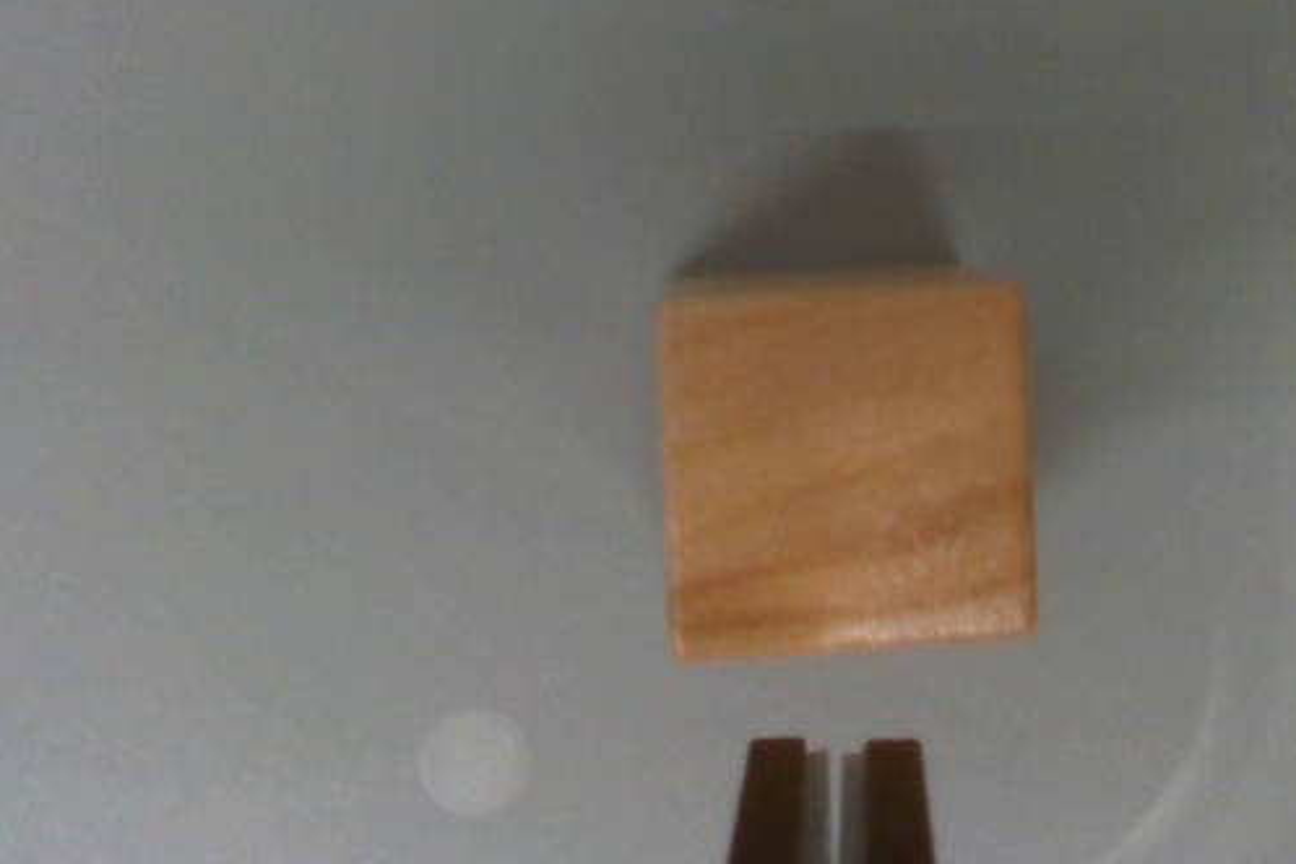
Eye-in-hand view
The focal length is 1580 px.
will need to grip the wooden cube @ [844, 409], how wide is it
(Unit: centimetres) Roughly 4.3cm
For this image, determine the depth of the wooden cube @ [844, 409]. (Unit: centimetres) Roughly 18.7cm
